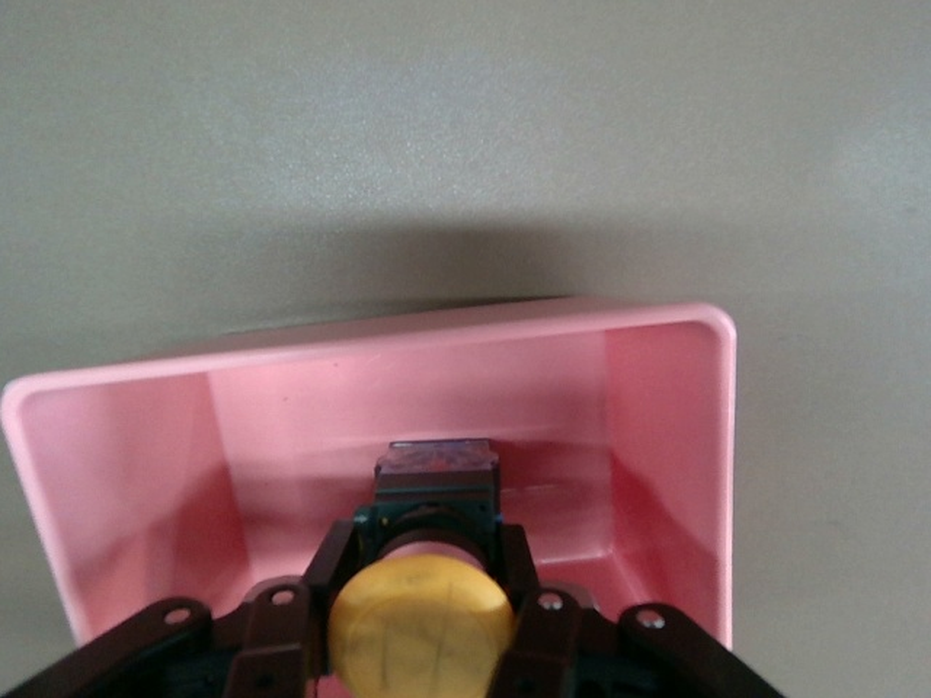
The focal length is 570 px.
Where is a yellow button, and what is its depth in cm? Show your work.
Location: (422, 624)
Edges: (329, 626), (512, 626)
Size in the image = 512 - 329 = 183 px
Physical size ~ 3.7 cm
Depth = focal length * physical size / size in the image = 570 * 3.7 / 183 = 11.5 cm
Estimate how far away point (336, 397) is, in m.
0.182
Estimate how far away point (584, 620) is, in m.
0.115
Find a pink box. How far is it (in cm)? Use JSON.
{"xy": [195, 473], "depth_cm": 16.4}
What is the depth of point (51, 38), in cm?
15.7
